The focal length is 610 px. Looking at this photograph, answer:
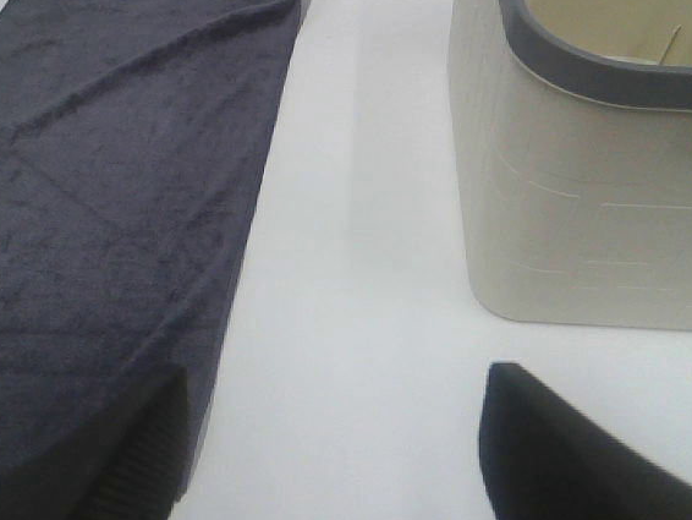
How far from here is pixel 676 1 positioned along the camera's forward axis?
569 millimetres

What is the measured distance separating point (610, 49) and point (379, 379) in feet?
1.427

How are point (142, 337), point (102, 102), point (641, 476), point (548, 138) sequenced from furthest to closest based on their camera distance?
point (102, 102)
point (142, 337)
point (548, 138)
point (641, 476)

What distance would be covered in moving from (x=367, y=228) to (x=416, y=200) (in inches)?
1.99

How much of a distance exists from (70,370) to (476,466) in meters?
0.257

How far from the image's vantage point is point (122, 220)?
0.467 meters

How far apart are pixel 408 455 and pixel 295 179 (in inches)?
9.51

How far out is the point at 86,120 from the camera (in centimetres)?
53.5

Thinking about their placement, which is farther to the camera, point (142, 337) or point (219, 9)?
point (219, 9)

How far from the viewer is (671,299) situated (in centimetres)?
38.8

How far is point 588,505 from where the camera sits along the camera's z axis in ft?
0.259

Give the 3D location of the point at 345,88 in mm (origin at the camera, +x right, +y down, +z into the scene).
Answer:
(-1, -163, 580)

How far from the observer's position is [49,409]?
14.72 inches

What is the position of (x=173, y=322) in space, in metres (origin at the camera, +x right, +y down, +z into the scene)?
(-0.117, 0.042, 0.414)

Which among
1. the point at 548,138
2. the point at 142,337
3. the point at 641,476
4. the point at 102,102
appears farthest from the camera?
the point at 102,102

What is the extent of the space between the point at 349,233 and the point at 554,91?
0.222 meters

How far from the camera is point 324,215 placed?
0.479m

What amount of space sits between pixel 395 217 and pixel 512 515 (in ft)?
1.257

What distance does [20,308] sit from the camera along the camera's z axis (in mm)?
416

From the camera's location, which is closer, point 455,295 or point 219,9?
point 455,295

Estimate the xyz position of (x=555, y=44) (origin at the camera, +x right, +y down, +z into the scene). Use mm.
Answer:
(87, -90, 257)

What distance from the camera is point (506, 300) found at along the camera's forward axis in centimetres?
40.6

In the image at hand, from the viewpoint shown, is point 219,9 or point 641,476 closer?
point 641,476
